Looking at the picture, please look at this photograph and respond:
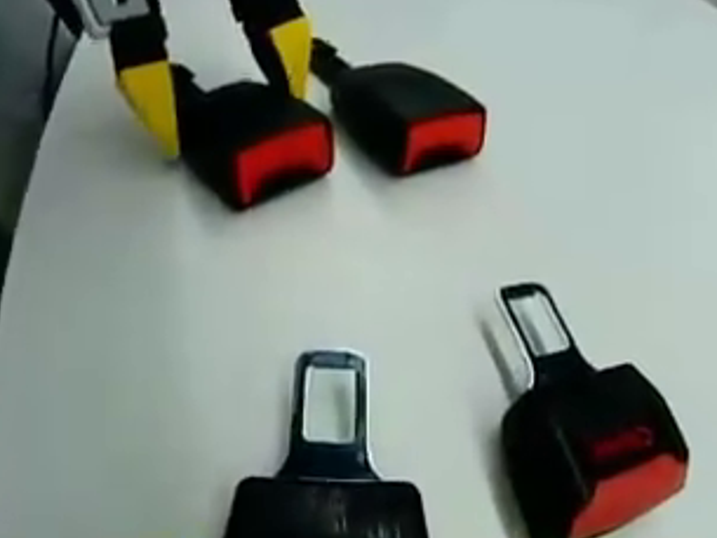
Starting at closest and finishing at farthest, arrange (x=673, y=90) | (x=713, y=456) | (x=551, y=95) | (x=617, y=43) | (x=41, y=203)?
1. (x=713, y=456)
2. (x=41, y=203)
3. (x=551, y=95)
4. (x=673, y=90)
5. (x=617, y=43)

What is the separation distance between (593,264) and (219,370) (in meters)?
0.166

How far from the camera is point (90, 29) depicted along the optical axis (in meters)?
0.172

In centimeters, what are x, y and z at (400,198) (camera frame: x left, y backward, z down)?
(-1.9, -22.5, -3.2)

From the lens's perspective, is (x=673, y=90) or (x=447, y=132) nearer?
(x=447, y=132)

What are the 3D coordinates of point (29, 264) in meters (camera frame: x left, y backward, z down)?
(0.144, -0.186, -0.006)

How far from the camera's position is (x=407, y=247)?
0.205 m

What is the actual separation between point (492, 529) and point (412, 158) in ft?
0.507

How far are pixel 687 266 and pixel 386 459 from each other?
187 millimetres

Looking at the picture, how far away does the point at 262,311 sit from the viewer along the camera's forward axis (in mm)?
179

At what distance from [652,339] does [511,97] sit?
183 mm

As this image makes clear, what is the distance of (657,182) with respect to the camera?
0.262m

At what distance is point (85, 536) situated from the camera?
0.119 meters

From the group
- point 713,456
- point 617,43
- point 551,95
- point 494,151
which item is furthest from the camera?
point 617,43

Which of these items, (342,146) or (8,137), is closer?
(342,146)

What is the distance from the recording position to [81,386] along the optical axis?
15.2 cm

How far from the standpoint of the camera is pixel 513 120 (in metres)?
0.281

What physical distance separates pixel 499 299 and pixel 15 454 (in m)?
0.182

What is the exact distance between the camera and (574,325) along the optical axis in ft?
0.611

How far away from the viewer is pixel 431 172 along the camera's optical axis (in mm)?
239

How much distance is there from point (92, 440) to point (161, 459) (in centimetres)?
2.6

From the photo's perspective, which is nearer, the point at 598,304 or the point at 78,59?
the point at 598,304

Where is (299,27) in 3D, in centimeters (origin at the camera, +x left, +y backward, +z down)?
(2.6, -22.1, -11.8)
